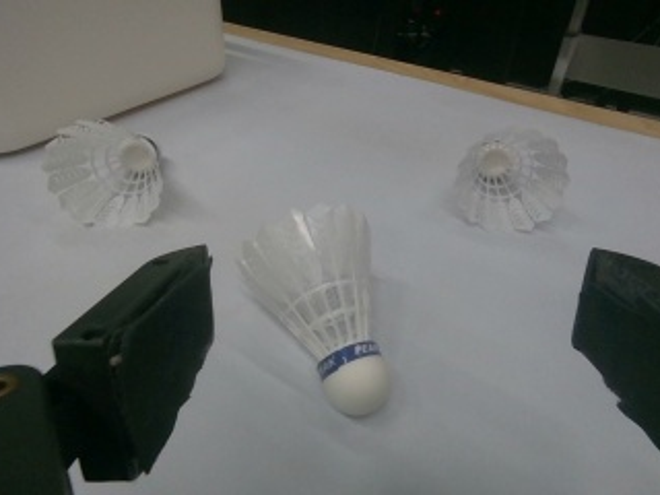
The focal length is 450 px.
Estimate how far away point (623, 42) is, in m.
1.475
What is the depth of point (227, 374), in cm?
20.1
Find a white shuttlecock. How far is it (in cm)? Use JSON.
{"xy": [304, 262], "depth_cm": 19.2}
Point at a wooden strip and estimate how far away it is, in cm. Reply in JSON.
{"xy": [658, 126], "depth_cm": 45.3}
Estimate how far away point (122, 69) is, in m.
0.356
